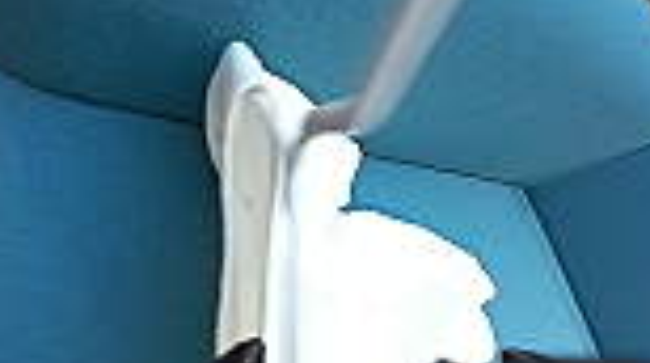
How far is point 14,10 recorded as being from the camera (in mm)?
271

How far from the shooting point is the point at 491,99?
484 mm

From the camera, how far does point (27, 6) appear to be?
270 millimetres

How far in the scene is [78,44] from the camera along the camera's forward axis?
1.010 ft

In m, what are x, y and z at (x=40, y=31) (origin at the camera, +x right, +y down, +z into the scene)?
(-0.223, -0.117, 0.291)

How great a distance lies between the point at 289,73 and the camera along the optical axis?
1.222ft

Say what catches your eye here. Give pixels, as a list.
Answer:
- thin white hanger (386,78)

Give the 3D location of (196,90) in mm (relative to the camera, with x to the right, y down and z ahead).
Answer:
(-129, -91, 377)

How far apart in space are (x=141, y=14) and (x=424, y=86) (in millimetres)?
295

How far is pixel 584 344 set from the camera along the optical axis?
0.829m

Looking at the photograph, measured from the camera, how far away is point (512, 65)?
16.78 inches

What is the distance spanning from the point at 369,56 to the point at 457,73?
119 mm

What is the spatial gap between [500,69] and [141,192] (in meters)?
0.406

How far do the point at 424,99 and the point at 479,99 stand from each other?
0.074 metres

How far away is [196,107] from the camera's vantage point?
1.316 feet
